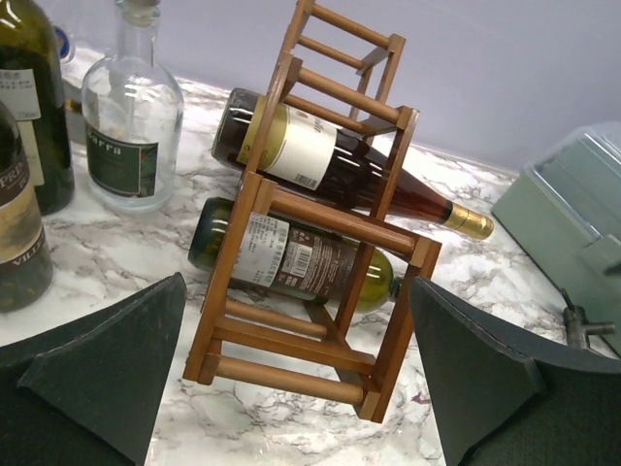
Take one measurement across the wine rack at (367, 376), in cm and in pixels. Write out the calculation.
Real size: about 13.0 cm
Edges: (239, 186), (439, 247)
Apparent size = sqrt((439 - 239)^2 + (247 - 186)^2) = 209 px
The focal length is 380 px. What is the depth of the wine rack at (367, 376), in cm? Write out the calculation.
Depth = focal length * real size / apparent size = 380 * 13.0 / 209 = 23.6 cm
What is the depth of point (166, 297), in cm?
13.0
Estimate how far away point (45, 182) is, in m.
0.369
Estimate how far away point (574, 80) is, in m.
0.725
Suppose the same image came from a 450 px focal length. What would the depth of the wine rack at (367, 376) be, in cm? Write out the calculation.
Depth = focal length * real size / apparent size = 450 * 13.0 / 209 = 28.0 cm
